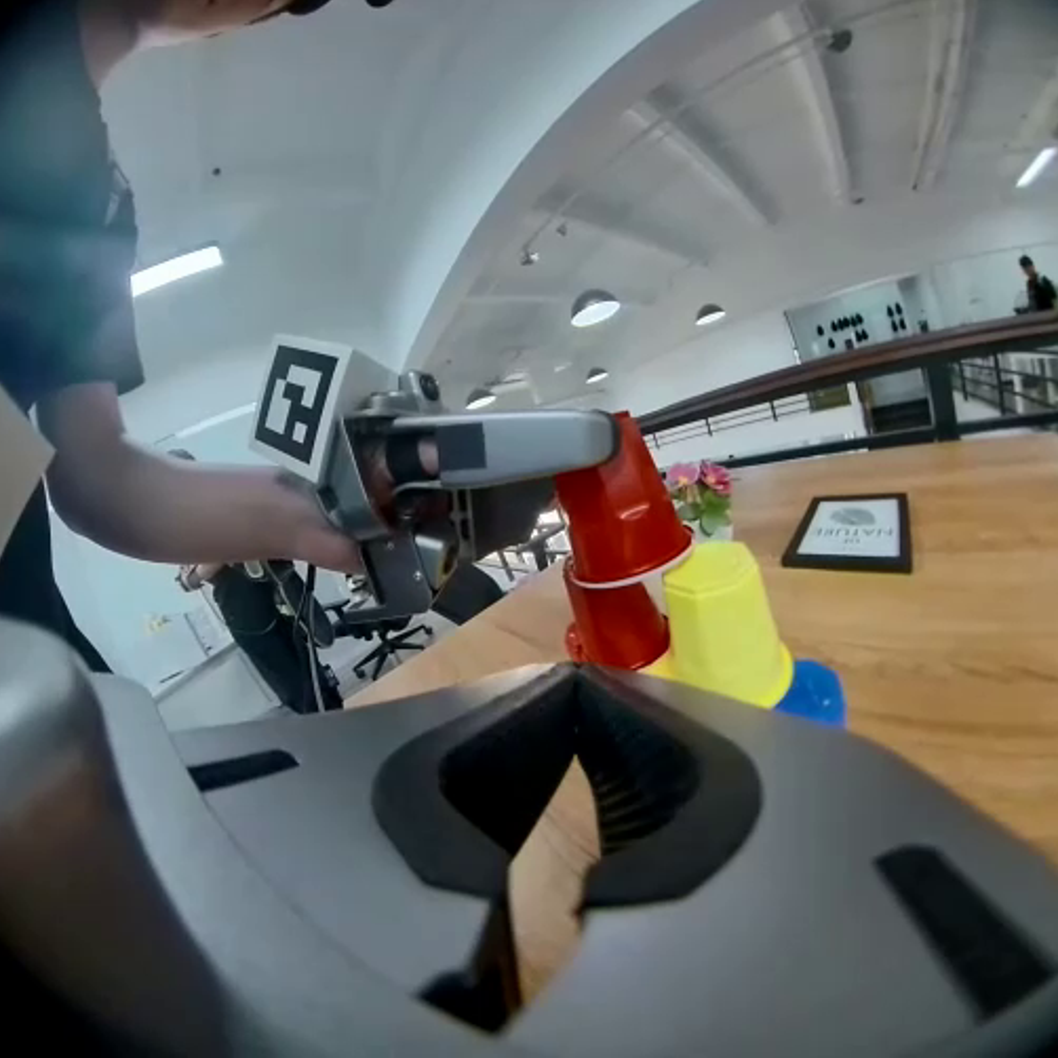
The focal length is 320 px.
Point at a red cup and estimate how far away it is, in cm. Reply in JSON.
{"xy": [627, 532], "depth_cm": 14.9}
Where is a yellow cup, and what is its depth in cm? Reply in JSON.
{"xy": [730, 652], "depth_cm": 13.4}
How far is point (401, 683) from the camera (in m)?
0.399
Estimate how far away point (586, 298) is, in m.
2.698
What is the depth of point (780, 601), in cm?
30.5
